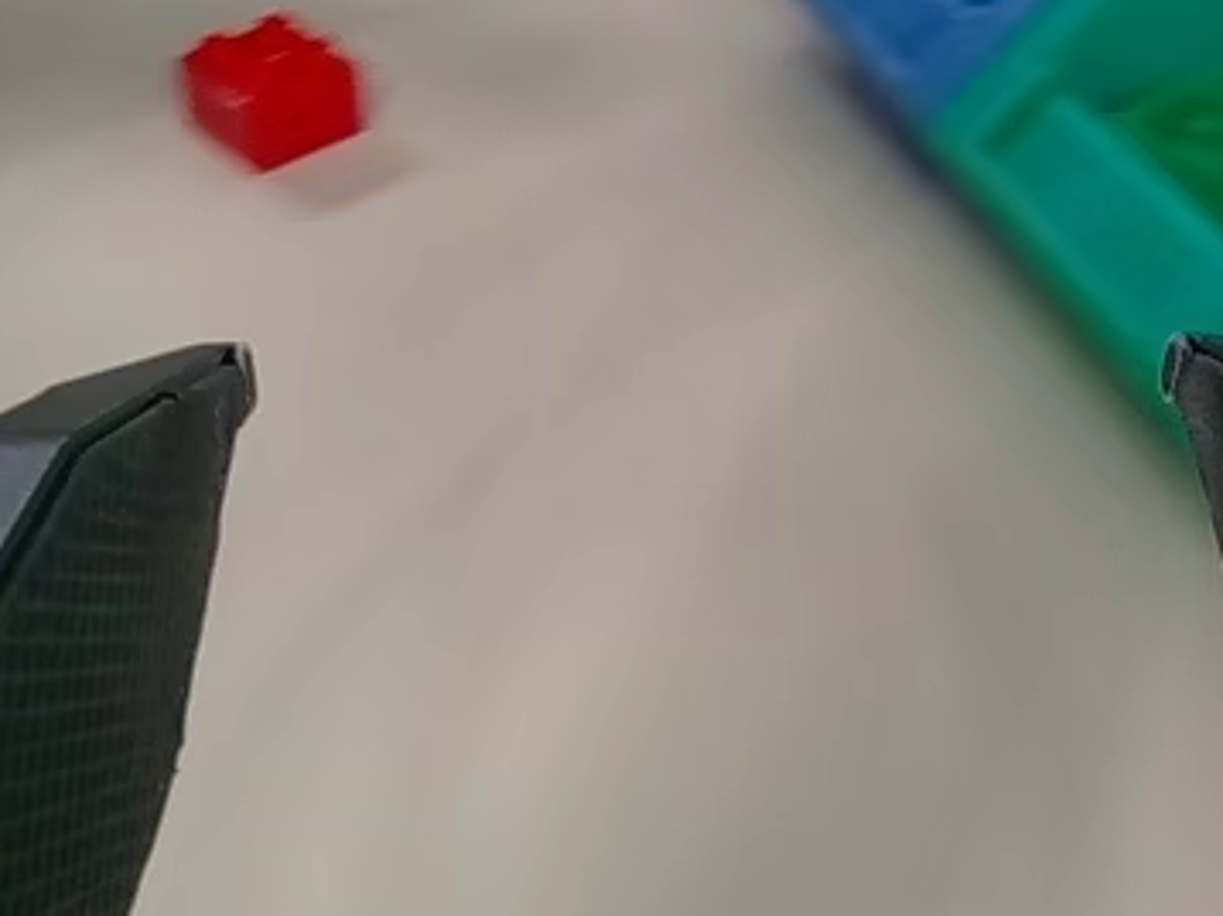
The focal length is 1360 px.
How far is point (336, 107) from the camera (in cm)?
32.0
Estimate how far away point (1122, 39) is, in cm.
27.6
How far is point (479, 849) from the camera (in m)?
0.18
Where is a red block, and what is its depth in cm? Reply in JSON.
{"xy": [275, 90], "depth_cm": 30.7}
